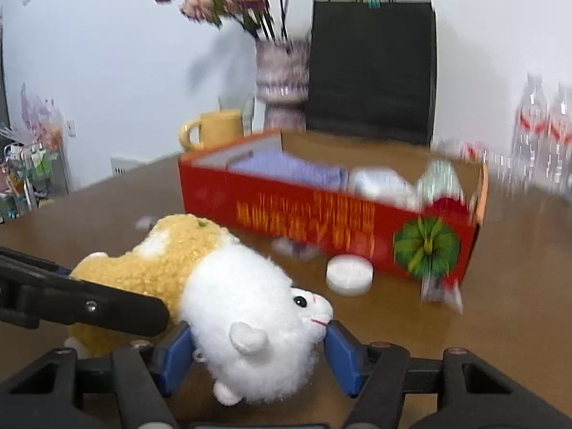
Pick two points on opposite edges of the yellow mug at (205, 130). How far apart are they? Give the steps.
Actual size ≈ 13.6 cm
Edge pixels: (178, 136), (242, 123)
Size in pixels = √((242 − 178)² + (136 − 123)²) = 65 px
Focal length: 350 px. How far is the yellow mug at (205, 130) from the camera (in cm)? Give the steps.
Distance from the camera = focal length × actual size / size in pixels = 350 × 13.6 / 65 = 73.2 cm
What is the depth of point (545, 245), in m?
0.347
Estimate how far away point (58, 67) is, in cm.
143.2
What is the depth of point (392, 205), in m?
0.275
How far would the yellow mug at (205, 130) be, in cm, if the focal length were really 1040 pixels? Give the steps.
Distance from the camera = focal length × actual size / size in pixels = 1040 × 13.6 / 65 = 217.6 cm
